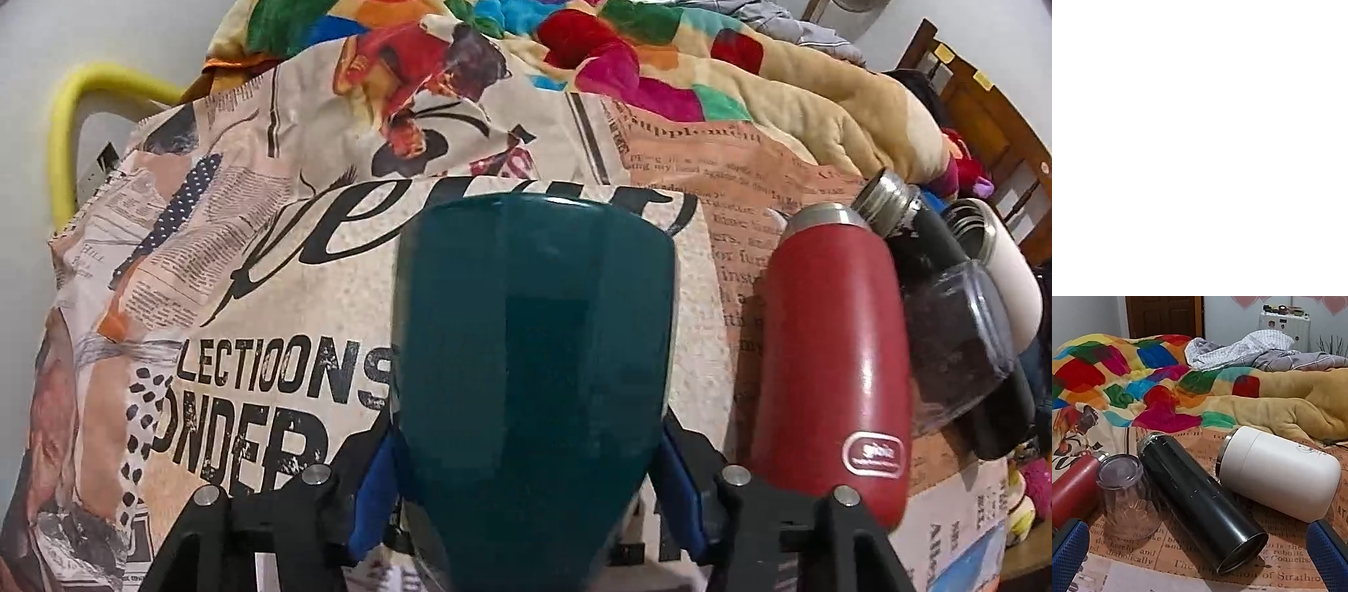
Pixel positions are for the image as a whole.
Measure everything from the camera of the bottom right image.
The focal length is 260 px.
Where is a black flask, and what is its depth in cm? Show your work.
Position in the image: (1203, 504)
Opposite edges: (1176, 518), (1218, 482)
Size in pixels = √((1218 − 1176)² + (518 − 482)²) = 55 px
Real size ≈ 6.0 cm
Depth = focal length × real size / size in pixels = 260 × 6.0 / 55 = 28.4 cm
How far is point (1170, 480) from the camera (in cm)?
29.8
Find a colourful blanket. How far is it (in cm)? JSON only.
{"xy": [1161, 382], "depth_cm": 82.8}
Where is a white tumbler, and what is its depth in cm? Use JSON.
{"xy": [1281, 472], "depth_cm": 27.5}
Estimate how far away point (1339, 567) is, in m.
0.083
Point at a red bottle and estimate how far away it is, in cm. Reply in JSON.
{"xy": [1067, 491], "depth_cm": 29.4}
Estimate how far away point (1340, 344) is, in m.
1.852
